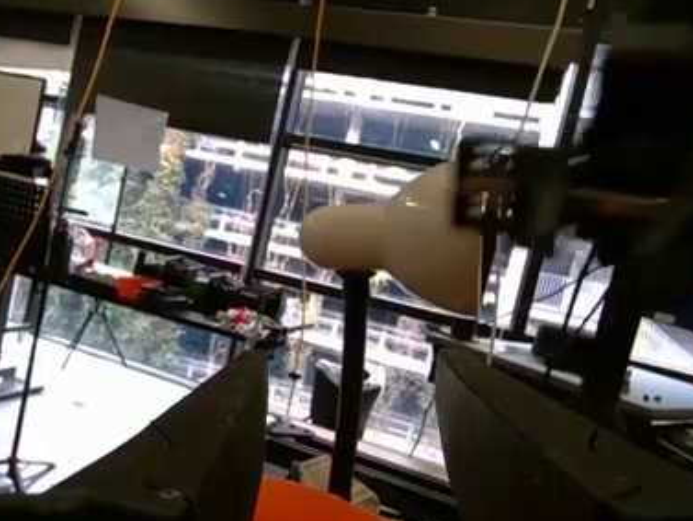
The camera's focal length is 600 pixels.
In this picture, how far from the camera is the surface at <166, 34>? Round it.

338 cm

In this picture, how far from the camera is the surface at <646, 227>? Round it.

33 cm

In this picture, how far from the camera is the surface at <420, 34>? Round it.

305 cm

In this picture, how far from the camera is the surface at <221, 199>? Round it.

339 cm

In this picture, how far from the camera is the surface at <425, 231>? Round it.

45 cm

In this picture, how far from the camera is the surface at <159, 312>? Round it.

206 cm

